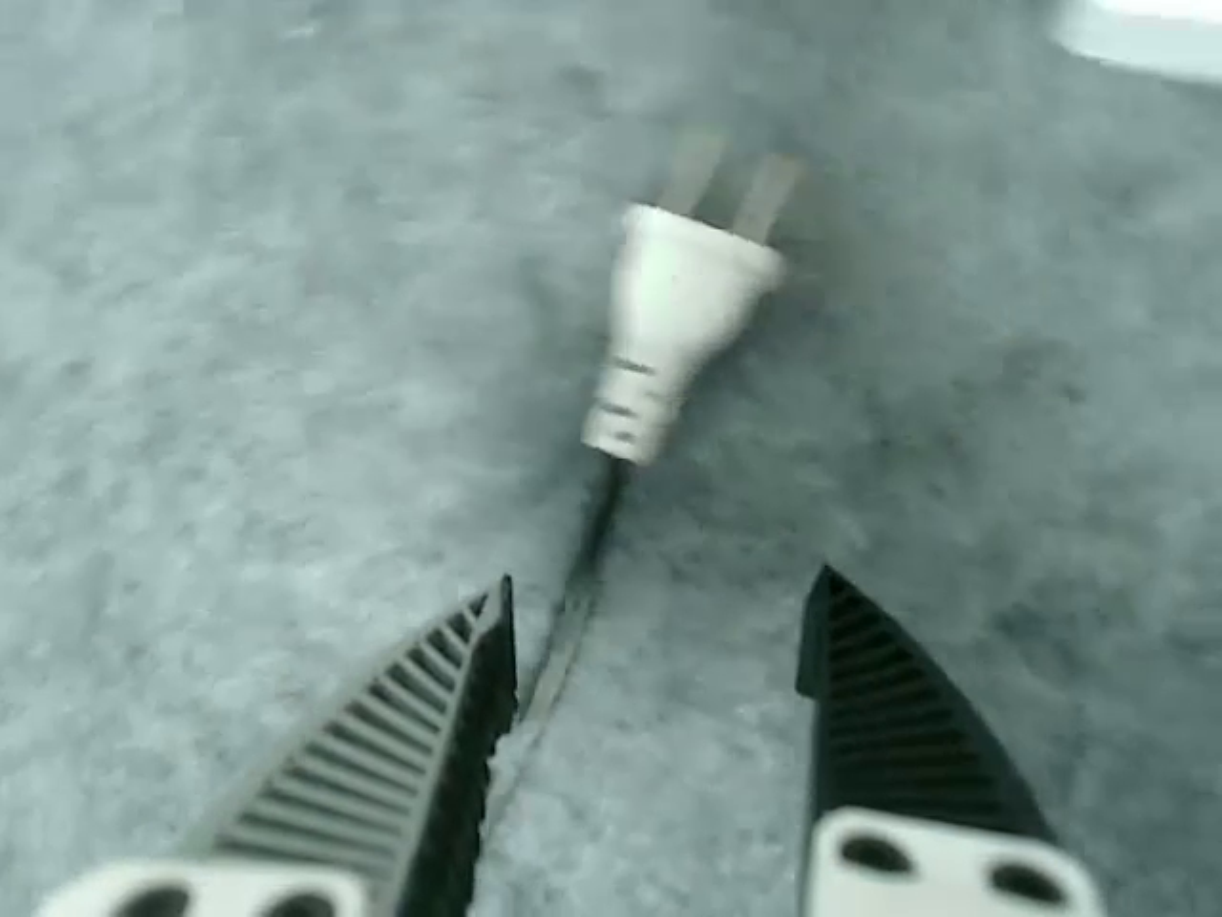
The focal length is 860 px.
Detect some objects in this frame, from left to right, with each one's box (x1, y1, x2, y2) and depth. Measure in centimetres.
white power plug: [584, 136, 798, 464]; 13.3 cm
white plastic object: [802, 808, 1106, 917]; 7.6 cm

